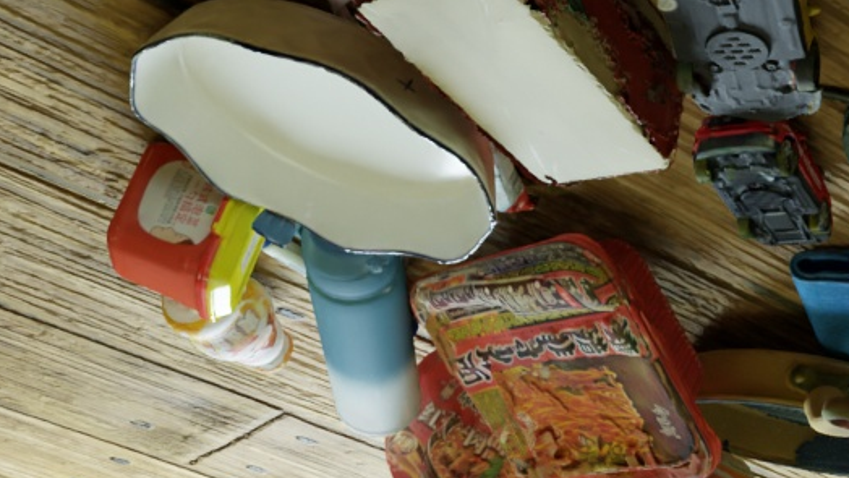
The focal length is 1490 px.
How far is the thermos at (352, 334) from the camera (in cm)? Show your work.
Edge pixels: (346, 250), (379, 438)
Physical size parallel to the image plane ≈ 12.7 cm
Size in pixels = sqrt((379 - 346)^2 + (438 - 250)^2) = 191 px
Depth = focal length * physical size / size in pixels = 1490 * 12.7 / 191 = 99.1 cm
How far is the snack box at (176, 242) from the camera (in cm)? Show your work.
Edge pixels: (122, 198), (254, 268)
Physical size parallel to the image plane ≈ 9.1 cm
Size in pixels = sqrt((254 - 122)^2 + (268 - 198)^2) = 149 px
Depth = focal length * physical size / size in pixels = 1490 * 9.1 / 149 = 91.0 cm
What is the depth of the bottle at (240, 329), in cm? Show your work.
Edge pixels: (167, 324), (282, 324)
Physical size parallel to the image plane ≈ 8.1 cm
Size in pixels = 282 - 167 = 115 px
Depth = focal length * physical size / size in pixels = 1490 * 8.1 / 115 = 104.9 cm
